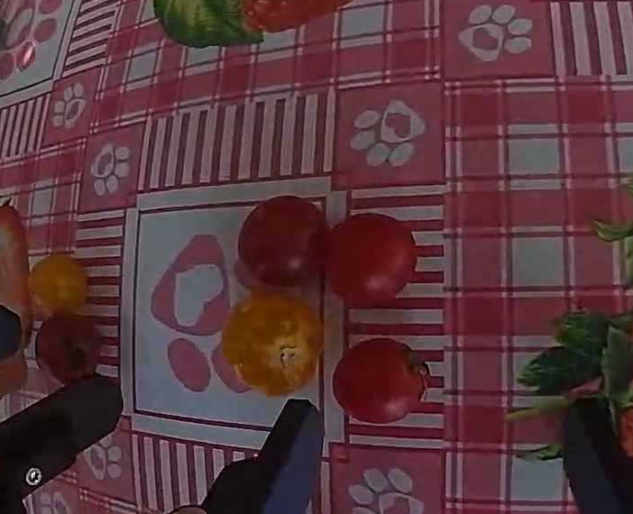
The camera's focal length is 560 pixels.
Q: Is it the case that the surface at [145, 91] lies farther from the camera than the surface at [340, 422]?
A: Yep.
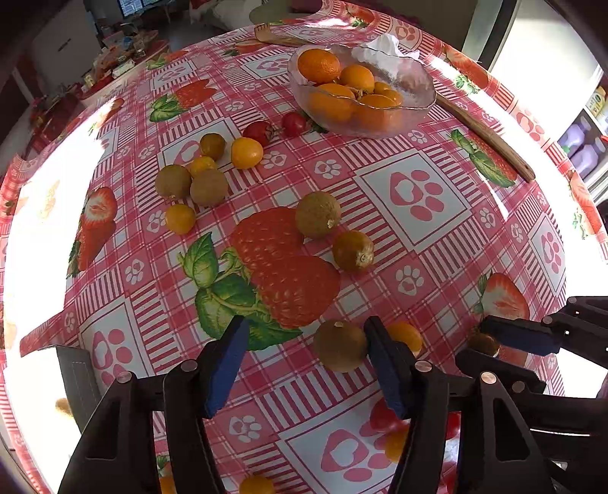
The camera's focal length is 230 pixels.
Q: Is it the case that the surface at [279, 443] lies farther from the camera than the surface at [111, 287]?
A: Nope.
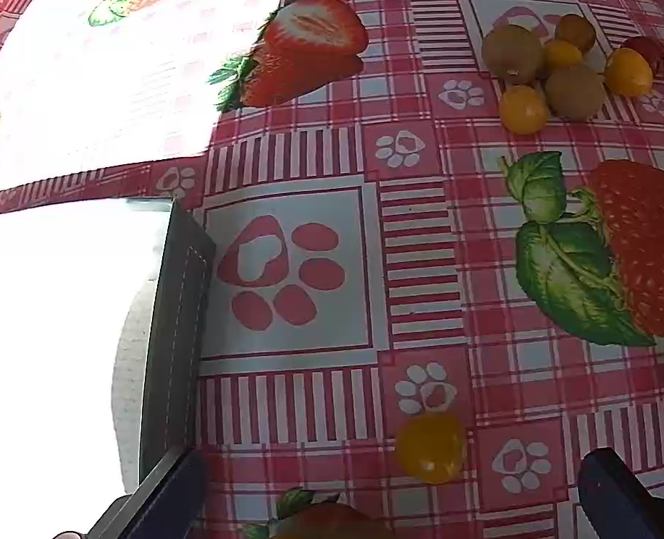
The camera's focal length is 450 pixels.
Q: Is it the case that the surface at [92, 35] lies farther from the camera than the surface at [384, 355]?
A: Yep.
